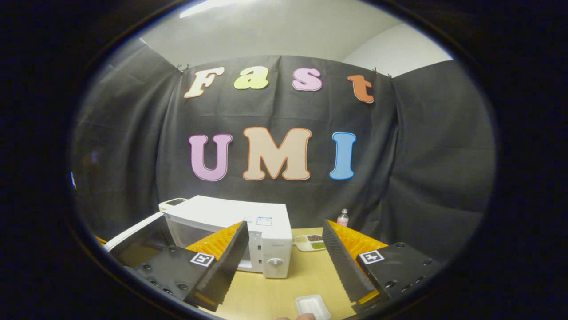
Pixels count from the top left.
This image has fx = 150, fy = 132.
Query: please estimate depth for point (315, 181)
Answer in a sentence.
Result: Measured from the camera, point (315, 181) is 78.5 cm away.
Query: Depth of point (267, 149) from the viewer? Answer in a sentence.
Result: Point (267, 149) has a depth from the camera of 76.3 cm.
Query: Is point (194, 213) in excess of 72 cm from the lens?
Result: No
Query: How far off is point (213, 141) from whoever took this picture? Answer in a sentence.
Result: The distance between the lens and point (213, 141) is 75.0 cm.
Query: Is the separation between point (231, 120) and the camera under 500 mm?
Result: No
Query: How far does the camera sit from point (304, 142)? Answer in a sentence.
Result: Point (304, 142) is at a depth of 77.4 cm.
